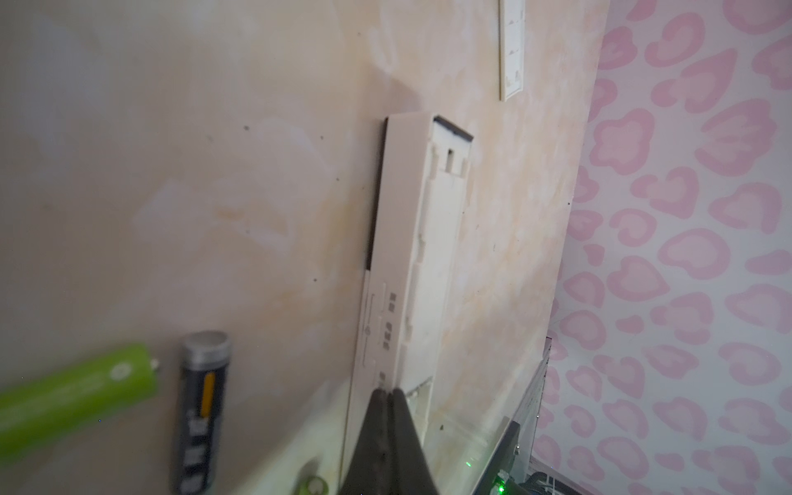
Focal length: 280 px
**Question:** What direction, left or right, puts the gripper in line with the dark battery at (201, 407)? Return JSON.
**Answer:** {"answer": "left"}

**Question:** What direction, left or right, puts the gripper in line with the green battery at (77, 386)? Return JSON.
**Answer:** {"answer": "left"}

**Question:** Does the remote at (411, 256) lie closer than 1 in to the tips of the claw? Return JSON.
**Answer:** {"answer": false}

